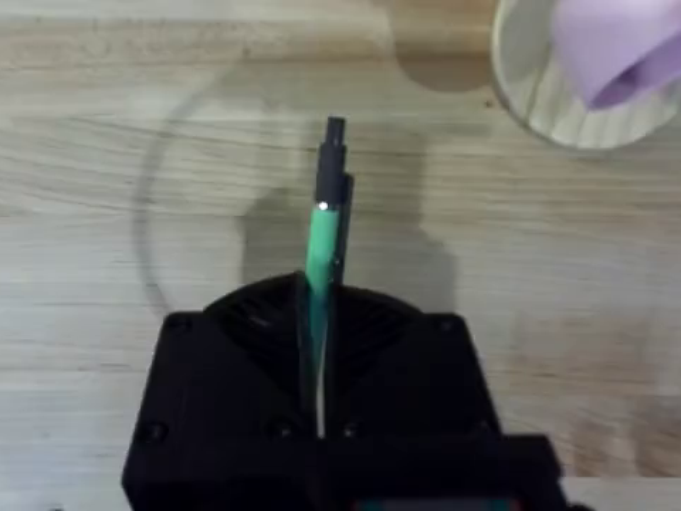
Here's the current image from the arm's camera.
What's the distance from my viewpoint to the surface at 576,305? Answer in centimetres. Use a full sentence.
The z-distance from the camera to the surface at 576,305 is 27.6 centimetres.
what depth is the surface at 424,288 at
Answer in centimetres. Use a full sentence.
In this image, the depth of the surface at 424,288 is roughly 26.8 centimetres.
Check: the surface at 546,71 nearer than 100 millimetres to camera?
No
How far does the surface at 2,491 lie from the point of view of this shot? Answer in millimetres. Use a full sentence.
The surface at 2,491 is at a depth of 267 millimetres.
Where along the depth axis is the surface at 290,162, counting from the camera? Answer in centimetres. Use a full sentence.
The surface at 290,162 has a depth from the camera of 25.2 centimetres.
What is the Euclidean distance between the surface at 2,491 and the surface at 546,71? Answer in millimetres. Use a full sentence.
The direct distance between the surface at 2,491 and the surface at 546,71 works out to 347 millimetres.
